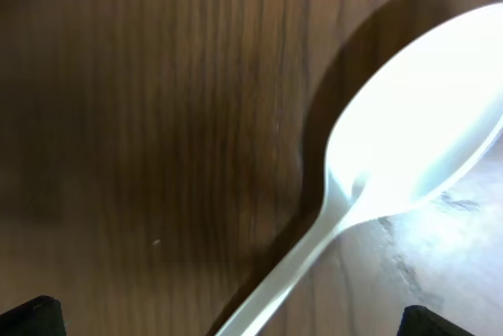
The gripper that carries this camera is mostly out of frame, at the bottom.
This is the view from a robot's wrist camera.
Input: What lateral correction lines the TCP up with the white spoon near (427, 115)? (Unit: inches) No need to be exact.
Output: right by 2 inches
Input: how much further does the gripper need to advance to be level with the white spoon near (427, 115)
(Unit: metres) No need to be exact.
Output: 0.03 metres
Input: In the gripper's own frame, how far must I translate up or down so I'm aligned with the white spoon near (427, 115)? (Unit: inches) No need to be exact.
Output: up by 2 inches
